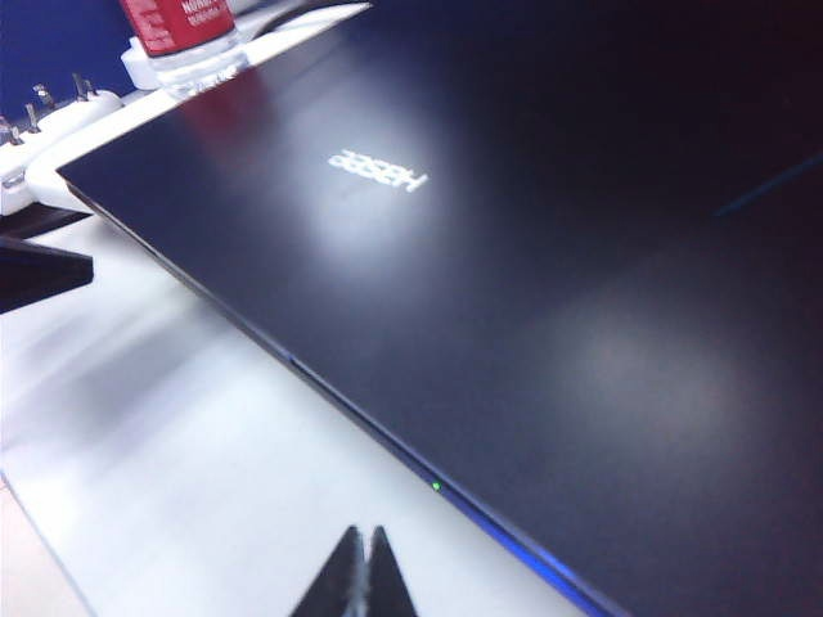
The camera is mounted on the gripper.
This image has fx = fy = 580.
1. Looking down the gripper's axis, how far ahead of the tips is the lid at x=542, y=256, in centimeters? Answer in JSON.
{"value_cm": 8.7}
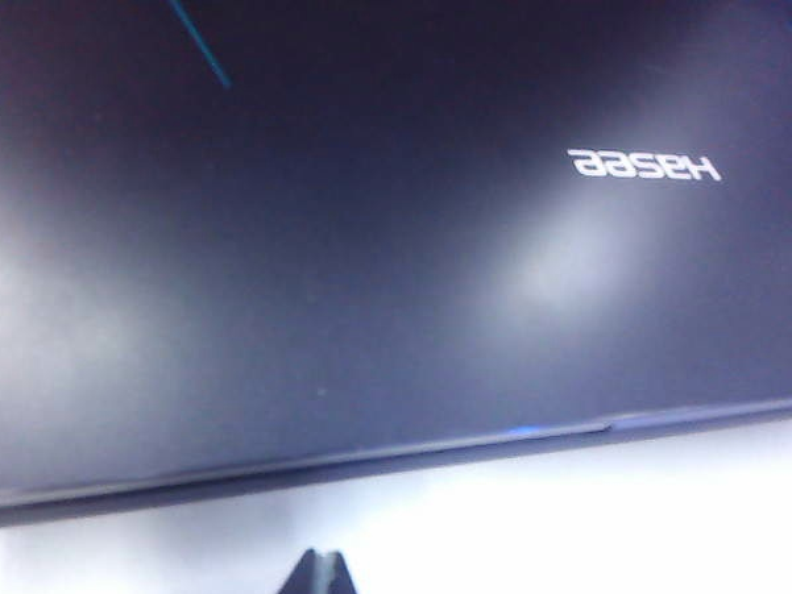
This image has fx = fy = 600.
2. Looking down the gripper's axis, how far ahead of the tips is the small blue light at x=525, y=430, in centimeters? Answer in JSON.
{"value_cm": 2.1}
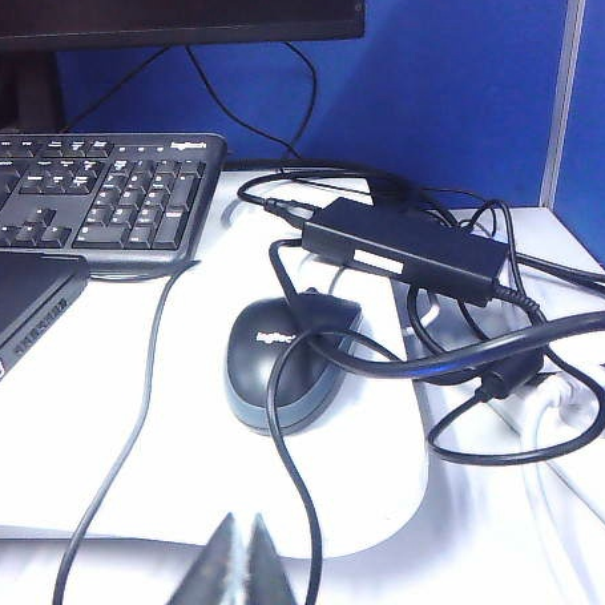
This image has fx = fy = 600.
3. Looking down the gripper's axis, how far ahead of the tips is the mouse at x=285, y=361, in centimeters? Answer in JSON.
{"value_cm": 13.8}
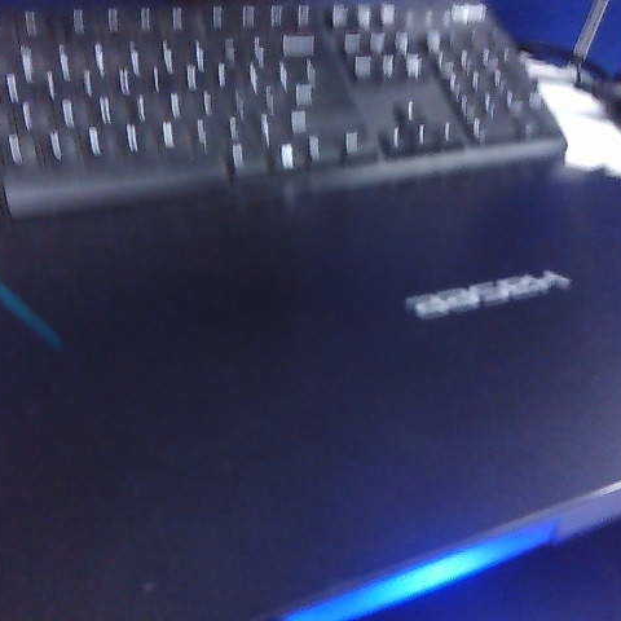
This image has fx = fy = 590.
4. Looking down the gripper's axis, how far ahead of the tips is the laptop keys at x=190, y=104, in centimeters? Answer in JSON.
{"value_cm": 28.3}
